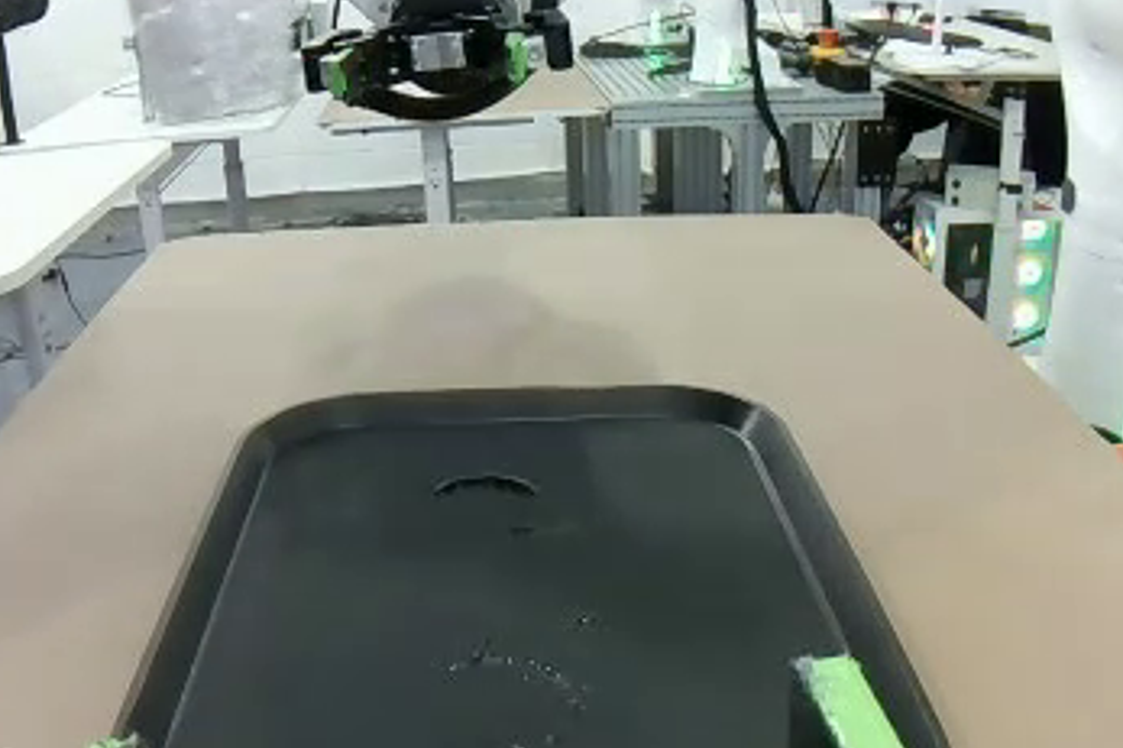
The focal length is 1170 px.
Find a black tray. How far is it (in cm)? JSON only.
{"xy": [483, 636], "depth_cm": 43.1}
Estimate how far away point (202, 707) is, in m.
0.398
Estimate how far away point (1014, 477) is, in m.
0.509
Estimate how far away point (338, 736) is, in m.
0.382
